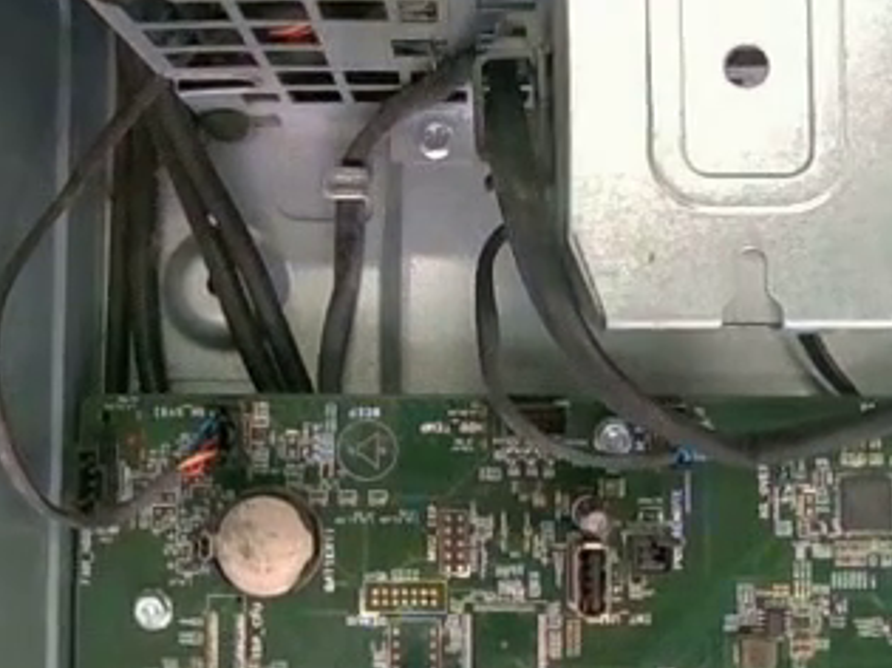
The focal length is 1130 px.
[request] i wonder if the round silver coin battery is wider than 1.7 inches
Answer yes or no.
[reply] no
